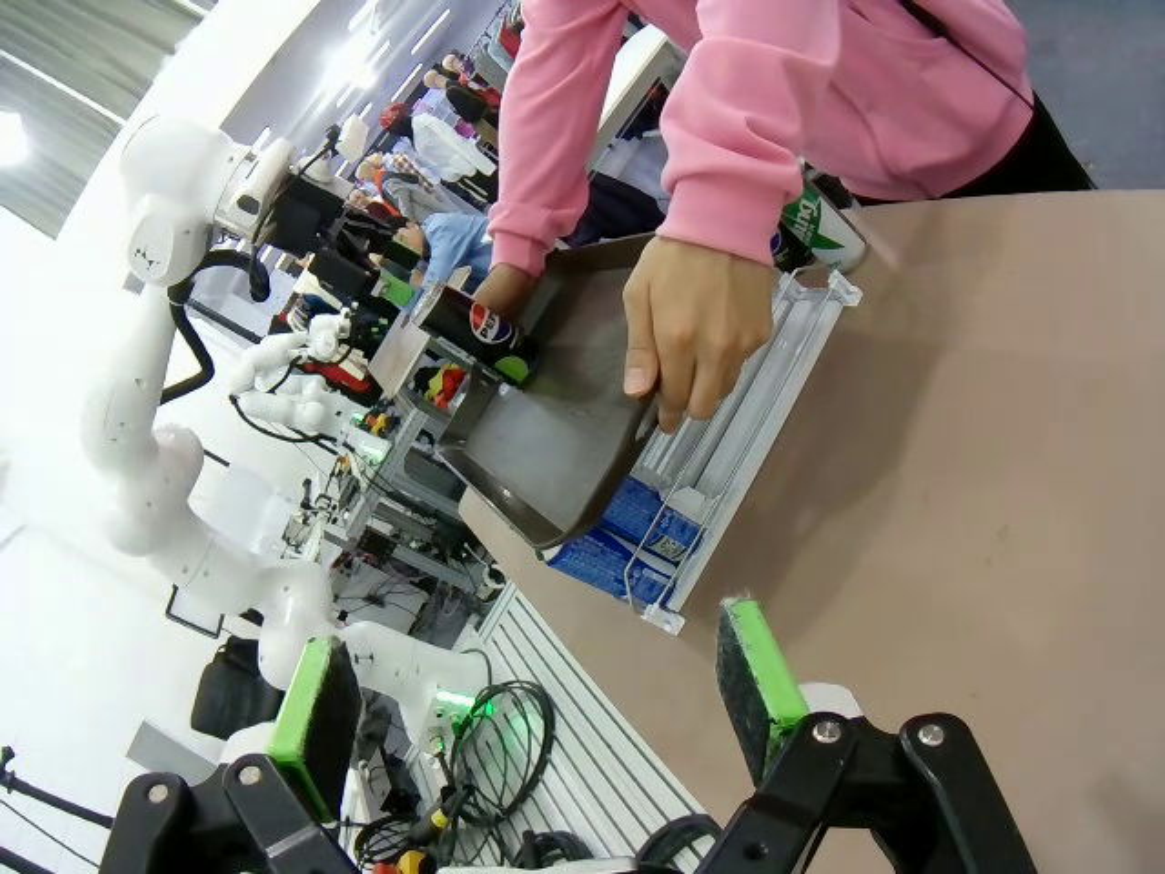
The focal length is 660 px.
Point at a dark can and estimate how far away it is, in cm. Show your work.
Location: (446, 314)
Opposite edges: (464, 353), (491, 311)
Size in the image = sqrt((491 - 464)**2 + (353 - 311)**2) = 50 px
Physical size ~ 5.2 cm
Depth = focal length * physical size / size in the image = 660 * 5.2 / 50 = 68.6 cm
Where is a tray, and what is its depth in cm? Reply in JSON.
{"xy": [548, 447], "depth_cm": 63.7}
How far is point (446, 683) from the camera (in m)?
1.06
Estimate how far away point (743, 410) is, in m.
0.67
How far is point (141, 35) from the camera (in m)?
3.12
